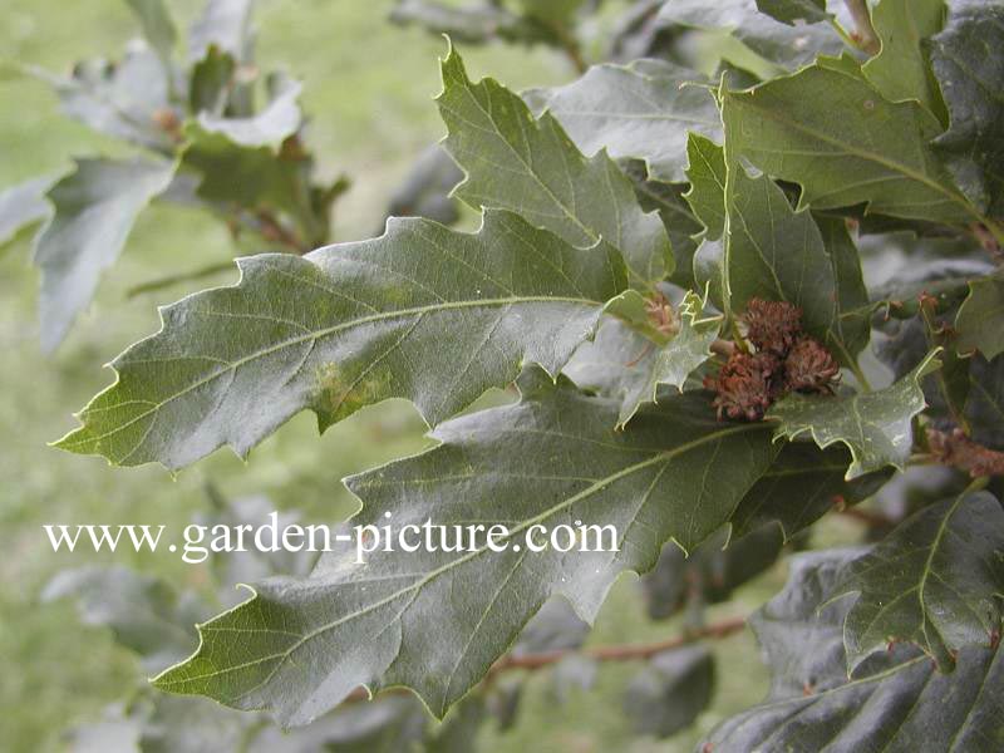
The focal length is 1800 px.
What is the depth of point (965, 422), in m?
0.293
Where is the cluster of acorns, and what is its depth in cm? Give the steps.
Pixel: (771, 363)
Endpoints: (717, 408), (806, 334)
Span in the image = √((806 - 717)² + (408 - 334)²) = 116 px
Physical span ≈ 1.8 cm
Distance = focal length · physical span / span in the image = 1800 · 1.8 / 116 = 27.9 cm
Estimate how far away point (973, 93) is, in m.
0.270
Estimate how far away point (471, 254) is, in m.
0.262
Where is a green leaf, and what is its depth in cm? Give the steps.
Pixel: (476, 585)
Endpoints: (175, 690), (757, 424)
Span in the image = √((757 - 175)² + (690 - 424)²) = 640 px
Physical span ≈ 9.4 cm
Distance = focal length · physical span / span in the image = 1800 · 9.4 / 640 = 26.4 cm
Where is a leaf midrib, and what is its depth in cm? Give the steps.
Pixel: (464, 559)
Endpoints: (158, 684), (761, 428)
Span in the image = √((761 - 158)² + (684 - 428)²) = 655 px
Physical span ≈ 9.8 cm
Distance = focal length · physical span / span in the image = 1800 · 9.8 / 655 = 26.9 cm
